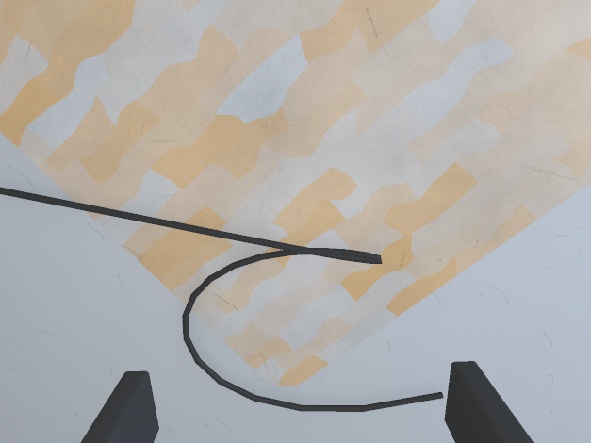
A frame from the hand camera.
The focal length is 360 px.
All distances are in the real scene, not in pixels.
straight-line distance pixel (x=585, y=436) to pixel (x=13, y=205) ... 0.35m
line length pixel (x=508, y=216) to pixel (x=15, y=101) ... 0.24m
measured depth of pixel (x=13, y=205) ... 0.17m
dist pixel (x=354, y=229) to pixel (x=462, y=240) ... 0.06m
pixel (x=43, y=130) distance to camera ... 0.16m
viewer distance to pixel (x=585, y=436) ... 0.22m
